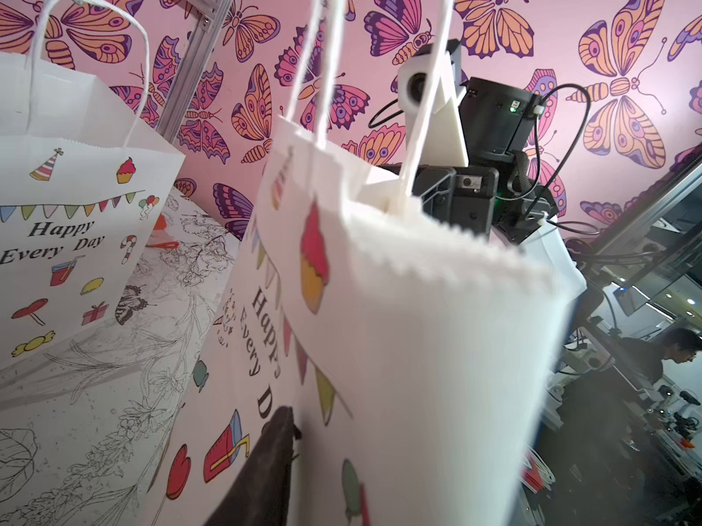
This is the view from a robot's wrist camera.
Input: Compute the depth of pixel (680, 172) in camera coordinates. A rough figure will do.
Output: 0.60 metres
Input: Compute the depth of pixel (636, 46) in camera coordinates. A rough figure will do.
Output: 0.56 metres
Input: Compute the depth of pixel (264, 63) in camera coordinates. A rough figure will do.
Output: 0.67 metres
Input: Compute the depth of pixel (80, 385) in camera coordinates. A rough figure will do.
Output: 0.34 metres
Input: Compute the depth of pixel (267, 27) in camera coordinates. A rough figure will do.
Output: 0.65 metres
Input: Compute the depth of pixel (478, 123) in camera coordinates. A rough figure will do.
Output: 0.27 metres
